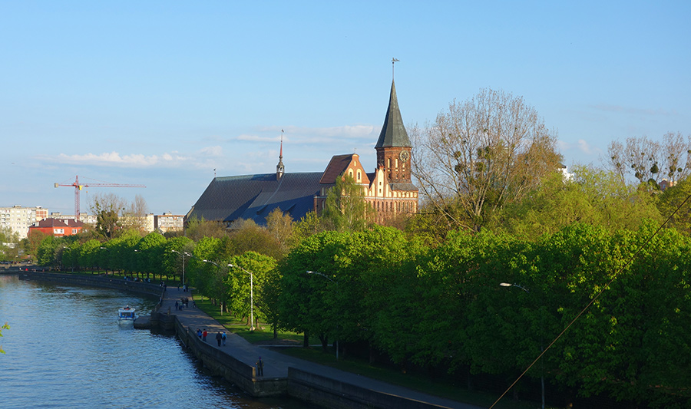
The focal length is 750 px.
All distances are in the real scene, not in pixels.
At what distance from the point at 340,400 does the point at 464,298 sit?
9084 mm

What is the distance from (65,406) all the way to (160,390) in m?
6.38

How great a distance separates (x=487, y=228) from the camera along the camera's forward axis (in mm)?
55719

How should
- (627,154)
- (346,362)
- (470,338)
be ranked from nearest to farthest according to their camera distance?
(470,338)
(346,362)
(627,154)

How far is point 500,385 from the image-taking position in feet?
135

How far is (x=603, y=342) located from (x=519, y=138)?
27.0m

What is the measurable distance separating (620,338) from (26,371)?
43.9m

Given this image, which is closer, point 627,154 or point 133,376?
point 133,376

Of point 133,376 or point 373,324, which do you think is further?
point 133,376

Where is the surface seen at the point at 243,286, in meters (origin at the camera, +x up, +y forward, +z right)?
(-7.93, 72.62, -9.89)

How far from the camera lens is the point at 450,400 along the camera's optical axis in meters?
39.3

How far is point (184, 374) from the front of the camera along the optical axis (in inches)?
2223

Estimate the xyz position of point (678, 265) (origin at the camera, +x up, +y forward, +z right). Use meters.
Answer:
(-2.66, 32.56, 14.40)

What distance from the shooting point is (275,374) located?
48469 millimetres

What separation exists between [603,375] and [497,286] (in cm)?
809

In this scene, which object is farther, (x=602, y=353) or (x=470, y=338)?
(x=470, y=338)

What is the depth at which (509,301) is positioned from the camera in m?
39.2

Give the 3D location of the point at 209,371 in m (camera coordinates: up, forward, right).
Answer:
(-12.83, 57.69, -10.38)

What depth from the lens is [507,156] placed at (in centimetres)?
5828

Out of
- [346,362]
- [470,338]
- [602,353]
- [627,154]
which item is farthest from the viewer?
[627,154]

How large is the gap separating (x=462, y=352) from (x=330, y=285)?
1401 cm

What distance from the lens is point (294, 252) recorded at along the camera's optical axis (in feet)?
194

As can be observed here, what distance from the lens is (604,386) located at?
3406 centimetres
